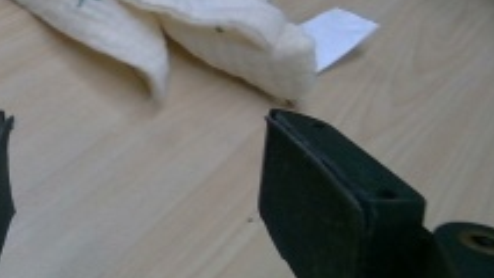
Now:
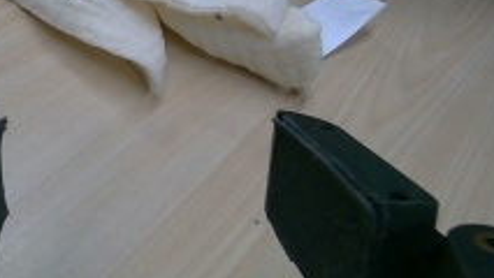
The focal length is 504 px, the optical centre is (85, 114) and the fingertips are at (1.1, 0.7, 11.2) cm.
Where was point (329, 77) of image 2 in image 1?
[323, 92]
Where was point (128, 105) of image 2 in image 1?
[131, 109]
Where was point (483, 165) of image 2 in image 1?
[469, 178]
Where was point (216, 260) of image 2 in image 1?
[211, 255]
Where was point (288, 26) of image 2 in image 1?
[285, 41]
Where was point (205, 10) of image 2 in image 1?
[206, 22]
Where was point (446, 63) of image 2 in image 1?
[436, 83]
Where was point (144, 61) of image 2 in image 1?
[148, 68]
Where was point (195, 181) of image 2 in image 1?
[193, 182]
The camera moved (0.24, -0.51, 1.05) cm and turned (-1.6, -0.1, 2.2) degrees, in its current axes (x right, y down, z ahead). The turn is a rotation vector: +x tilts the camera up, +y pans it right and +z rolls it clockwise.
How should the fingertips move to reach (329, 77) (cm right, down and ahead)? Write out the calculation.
Match in image 1: (323, 92)
Lens distortion: small
With the camera's turn undone = (323, 92) rotated by (1.6, 0.1, -2.2) degrees = (323, 69)
Shift in y = 69 - 77 = -8 px, too small to triangulate
Depth by eye ≈ 23.7 cm
Right of the camera = (x - centre x) · depth / focal length = (329 - 85) · 23.7 / 504 = 11.5 cm
Down from the camera = (y - centre y) · depth / focal length = (77 - 114) · 23.7 / 504 = -1.7 cm
Offset = (right, down, depth) - fingertips = (11.5, -1.7, 23.7) - (1.1, 0.7, 11.2) = (10.4, -2.4, 12.5) cm
If I closed now, would that point be between the fingertips? no
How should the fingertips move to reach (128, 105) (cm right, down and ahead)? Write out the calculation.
Match in image 1: (131, 109)
Lens distortion: small
With the camera's turn undone = (131, 109) rotated by (1.6, 0.1, -2.2) degrees = (131, 93)
Shift in y = 93 - 105 = -12 px
Pixels from centre = 93 - 114 = -21 px
Depth = (focal length · move down - pixels from centre · move ahead) / shift = (504 · (-0.51) - (-21) · 1.05) / (-12) = (-257.04 - (-22.05)) / (-12) = -234.99 / (-12) = 19.6 cm
Right of the camera = (x - centre x) · depth / focal length = (128 - 85) · 19.6 / 504 = 1.7 cm
Down from the camera = (y - centre y) · depth / focal length = (105 - 114) · 19.6 / 504 = -0.4 cm
Offset = (right, down, depth) - fingertips = (1.7, -0.4, 19.6) - (1.1, 0.7, 11.2) = (0.6, -1.1, 8.4) cm
If I closed now, would that point be between the fingertips? no
